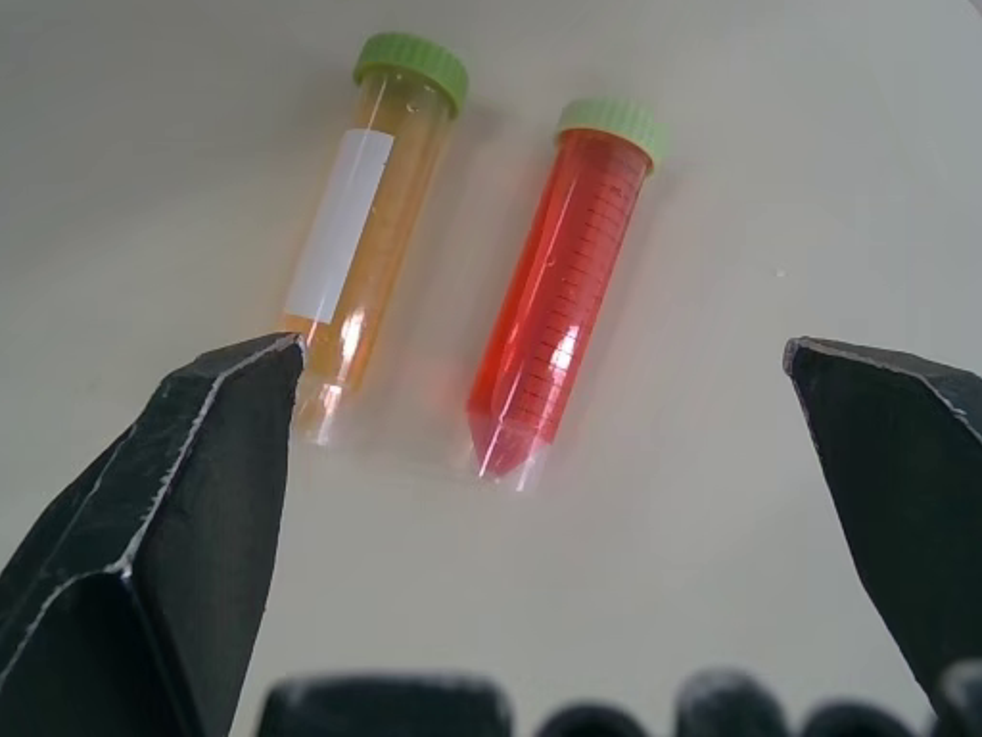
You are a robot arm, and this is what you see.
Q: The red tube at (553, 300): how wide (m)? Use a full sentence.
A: The red tube at (553, 300) is roughly 0.028 m across.
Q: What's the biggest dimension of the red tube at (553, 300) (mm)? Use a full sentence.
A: The length of the red tube at (553, 300) is about 109 mm.
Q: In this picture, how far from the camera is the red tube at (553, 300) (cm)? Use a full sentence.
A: The camera is separated from the red tube at (553, 300) by 22.1 cm.
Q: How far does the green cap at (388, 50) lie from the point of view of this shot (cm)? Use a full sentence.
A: From where the picture was taken, the green cap at (388, 50) is about 22.0 cm away.
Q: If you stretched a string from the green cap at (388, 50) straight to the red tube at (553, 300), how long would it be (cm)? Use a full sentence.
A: The red tube at (553, 300) lies at a distance from the green cap at (388, 50) of about 8.8 cm.
